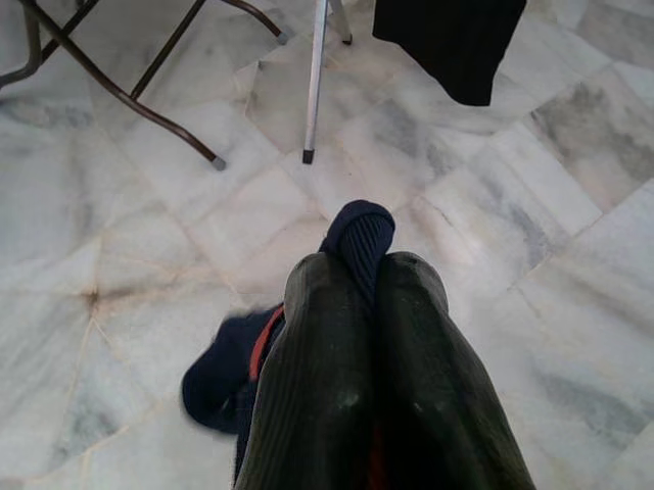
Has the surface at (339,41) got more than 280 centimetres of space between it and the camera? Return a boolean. false
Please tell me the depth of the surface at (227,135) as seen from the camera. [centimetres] 103 centimetres
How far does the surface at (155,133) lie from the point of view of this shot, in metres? 1.03 metres
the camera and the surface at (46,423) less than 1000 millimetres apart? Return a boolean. true
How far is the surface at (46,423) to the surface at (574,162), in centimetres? 123 centimetres
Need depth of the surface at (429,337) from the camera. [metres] 0.06 metres
